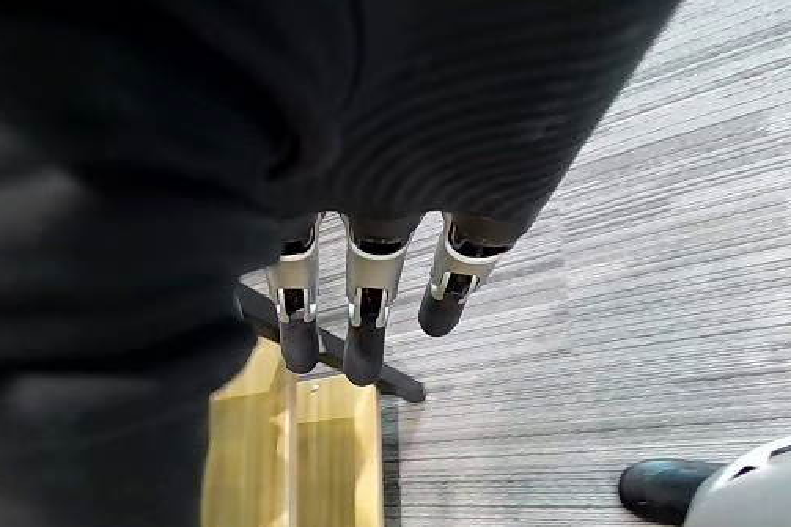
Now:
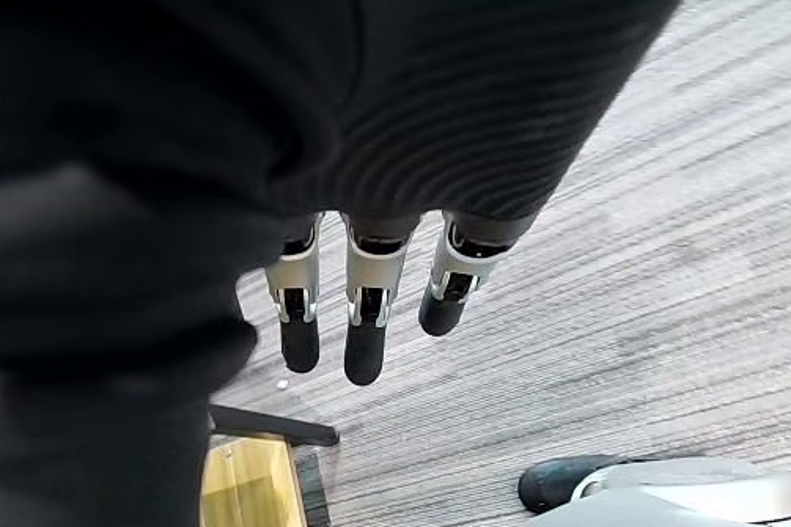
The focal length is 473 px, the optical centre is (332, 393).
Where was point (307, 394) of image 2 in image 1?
[399, 345]
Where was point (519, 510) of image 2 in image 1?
[614, 505]
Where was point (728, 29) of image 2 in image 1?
out of view
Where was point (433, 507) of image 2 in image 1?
[515, 484]
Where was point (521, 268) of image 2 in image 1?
[672, 247]
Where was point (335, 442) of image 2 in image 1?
[421, 400]
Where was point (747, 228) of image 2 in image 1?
out of view
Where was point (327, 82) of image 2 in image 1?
on the gripper
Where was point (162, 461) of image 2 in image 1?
on the gripper
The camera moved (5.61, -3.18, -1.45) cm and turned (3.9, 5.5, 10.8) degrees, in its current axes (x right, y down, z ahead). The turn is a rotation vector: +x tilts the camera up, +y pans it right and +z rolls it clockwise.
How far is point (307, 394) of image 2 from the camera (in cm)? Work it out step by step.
Same point in image 1: (399, 345)
Lens distortion: small
Without the rotation = (399, 345) rotated by (-3.9, -5.5, -10.8) degrees = (346, 370)
Shift in x = 346 - 307 = 39 px
Pixels from centre = 346 - 332 = 14 px
Depth = (focal length * move right - pixels from centre * move ahead) / shift = (473 * 5.61 - 14 * (-1.45)) / 39 = (2653.53 - (-20.3)) / 39 = 2673.83 / 39 = 68.6 cm
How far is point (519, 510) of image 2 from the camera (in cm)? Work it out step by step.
Same point in image 1: (614, 505)
Lens distortion: small
Without the rotation = (614, 505) rotated by (-3.9, -5.5, -10.8) degrees = (577, 484)
Shift in x = 577 - 519 = 58 px
Pixels from centre = 577 - 332 = 245 px
Depth = (focal length * move right - pixels from centre * move ahead) / shift = (473 * 5.61 - 245 * (-1.45)) / 58 = (2653.53 - (-355.25)) / 58 = 3008.78 / 58 = 51.9 cm
